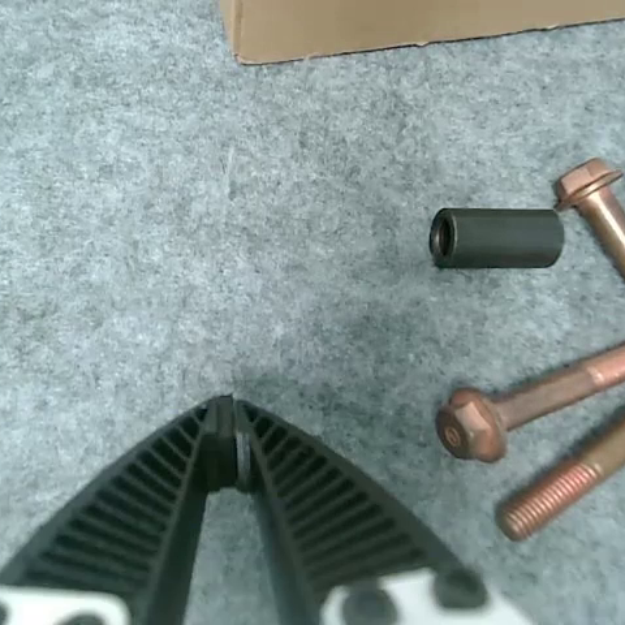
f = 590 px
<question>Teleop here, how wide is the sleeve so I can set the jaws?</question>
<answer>1.7 cm</answer>
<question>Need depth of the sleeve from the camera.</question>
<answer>17.0 cm</answer>
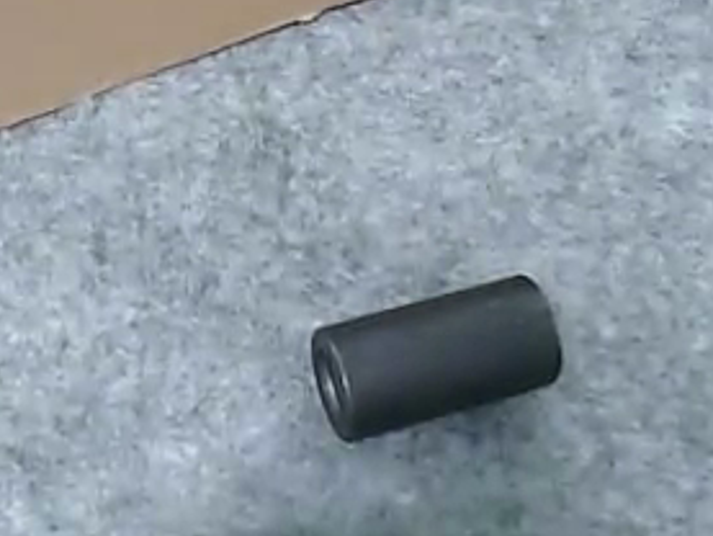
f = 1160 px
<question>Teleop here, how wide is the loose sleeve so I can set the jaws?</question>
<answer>1.7 cm</answer>
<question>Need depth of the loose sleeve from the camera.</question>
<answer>16.9 cm</answer>
